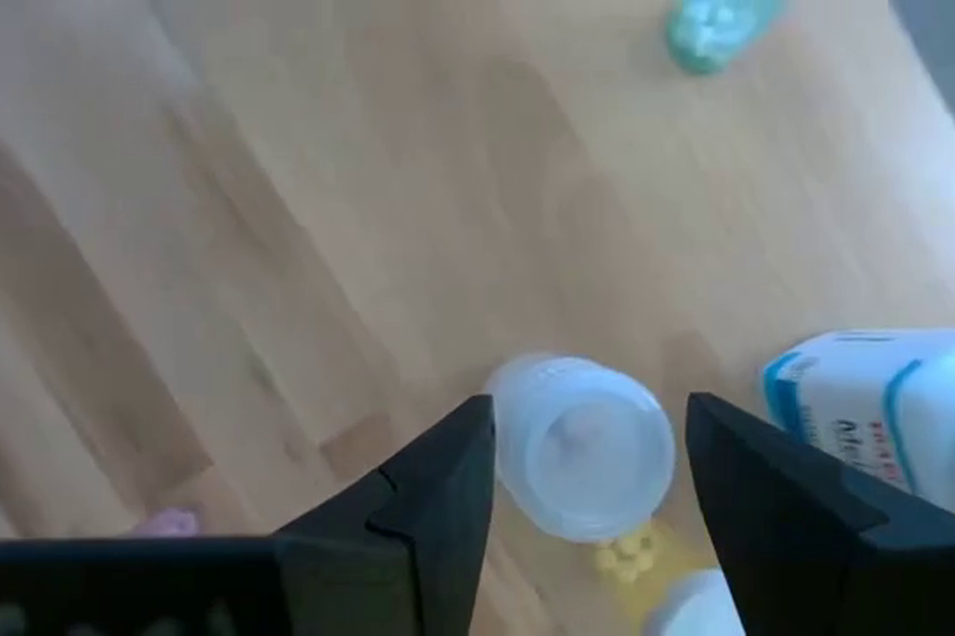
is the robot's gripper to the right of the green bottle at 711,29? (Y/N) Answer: N
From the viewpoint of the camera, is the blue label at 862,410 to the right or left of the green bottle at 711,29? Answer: right
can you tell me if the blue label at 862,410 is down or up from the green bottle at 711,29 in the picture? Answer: down
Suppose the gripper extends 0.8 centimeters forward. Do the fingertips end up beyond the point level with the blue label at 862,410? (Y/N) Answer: N
